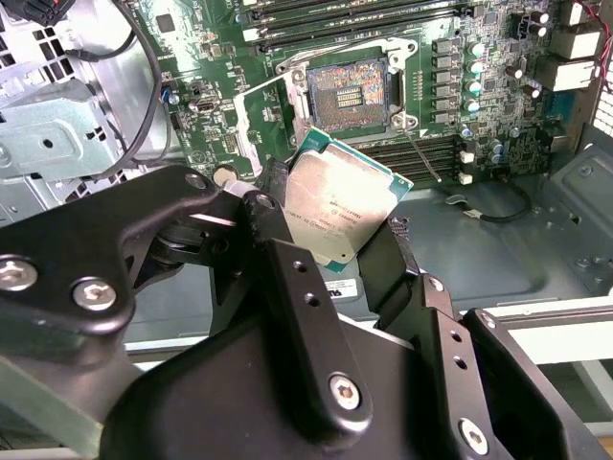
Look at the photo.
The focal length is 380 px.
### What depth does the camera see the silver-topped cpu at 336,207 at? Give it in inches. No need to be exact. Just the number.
6

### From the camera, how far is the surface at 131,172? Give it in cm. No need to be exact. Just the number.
35

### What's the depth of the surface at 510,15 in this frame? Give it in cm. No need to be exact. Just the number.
26

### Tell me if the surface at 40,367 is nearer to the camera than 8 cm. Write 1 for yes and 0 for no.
1

